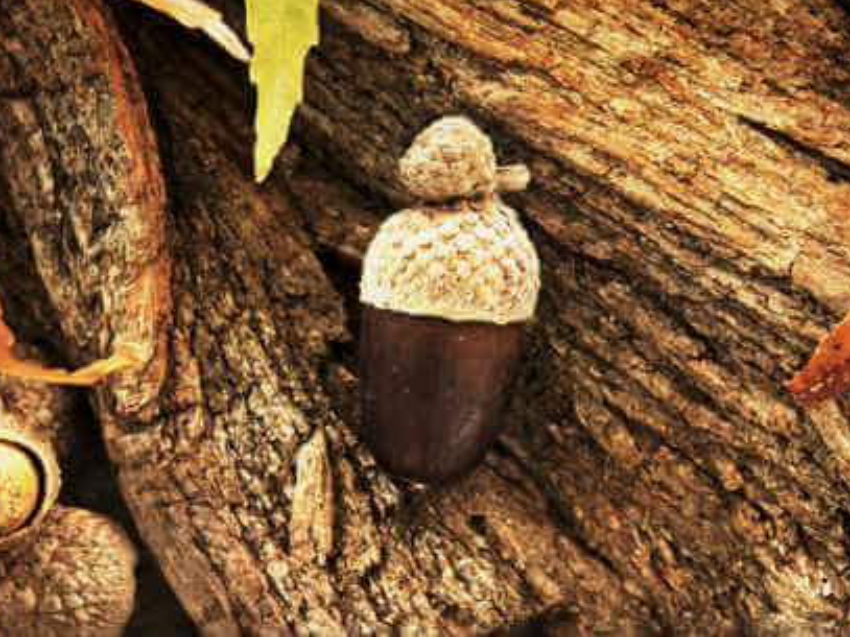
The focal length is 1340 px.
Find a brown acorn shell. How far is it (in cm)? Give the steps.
Location: (433, 391)
Endpoints: (410, 477), (452, 322)
Size in pixels = √((452 - 410)² + (477 - 322)²) = 161 px
True size ≈ 1.4 cm
Depth = focal length · true size / size in pixels = 1340 · 1.4 / 161 = 11.7 cm
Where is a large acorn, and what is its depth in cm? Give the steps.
Location: (443, 305)
Endpoints: (427, 481), (468, 122)
Size in pixels = √((468 - 427)² + (481 - 122)²) = 361 px
True size ≈ 3.3 cm
Depth = focal length · true size / size in pixels = 1340 · 3.3 / 361 = 12.2 cm
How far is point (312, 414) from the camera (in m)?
0.122
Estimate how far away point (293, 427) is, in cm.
12.1
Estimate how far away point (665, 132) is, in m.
0.114
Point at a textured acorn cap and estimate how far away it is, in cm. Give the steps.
Location: (454, 264)
Endpoints: (366, 262), (539, 266)
Size in pixels = √((539 - 366)² + (266 - 262)²) = 173 px
True size ≈ 1.6 cm
Depth = focal length · true size / size in pixels = 1340 · 1.6 / 173 = 12.4 cm
